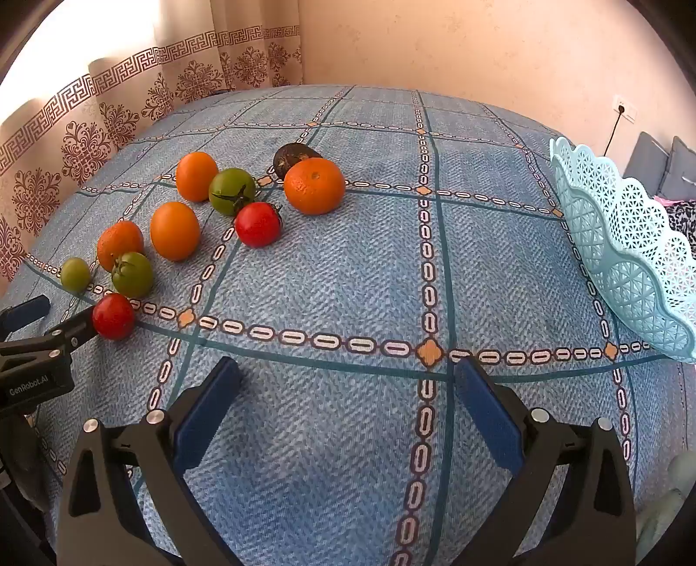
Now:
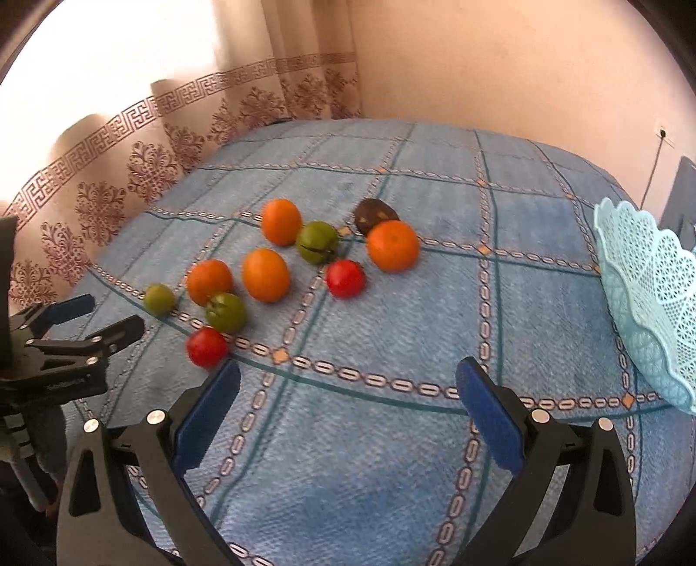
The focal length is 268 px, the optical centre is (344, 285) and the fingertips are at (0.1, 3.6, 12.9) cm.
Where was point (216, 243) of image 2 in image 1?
[134, 209]
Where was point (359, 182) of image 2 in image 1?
[287, 136]
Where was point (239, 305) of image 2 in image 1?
[146, 266]
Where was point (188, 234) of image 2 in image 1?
[111, 206]
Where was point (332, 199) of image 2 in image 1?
[257, 153]
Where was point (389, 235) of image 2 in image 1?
[308, 172]
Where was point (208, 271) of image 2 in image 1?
[115, 232]
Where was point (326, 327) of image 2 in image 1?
[236, 280]
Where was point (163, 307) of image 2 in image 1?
[80, 282]
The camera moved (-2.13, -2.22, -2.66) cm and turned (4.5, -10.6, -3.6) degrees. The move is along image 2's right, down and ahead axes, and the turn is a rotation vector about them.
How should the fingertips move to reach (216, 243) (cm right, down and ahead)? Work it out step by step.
Match in image 1: (134, 209)
Lens distortion: too large to triangulate
Estimated depth ≈ 24.9 cm
Right of the camera ≈ -13.0 cm
Down from the camera ≈ -4.4 cm
Offset = (right, down, depth) - fingertips = (-13.0, -4.4, 24.9) - (0.1, 3.6, 12.9) = (-13.1, -8.0, 12.0) cm
Would closing now pinch that exact spot? no
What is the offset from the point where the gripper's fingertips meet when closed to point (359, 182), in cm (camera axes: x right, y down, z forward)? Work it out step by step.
Match in image 1: (287, 136)
Lens distortion: too large to triangulate
Estimated depth ≈ 30.1 cm
Right of the camera ≈ 1.8 cm
Down from the camera ≈ -12.2 cm
Offset = (right, down, depth) - fingertips = (1.8, -12.2, 30.1) - (0.1, 3.6, 12.9) = (1.7, -15.8, 17.2) cm
Would closing now pinch that exact spot? no
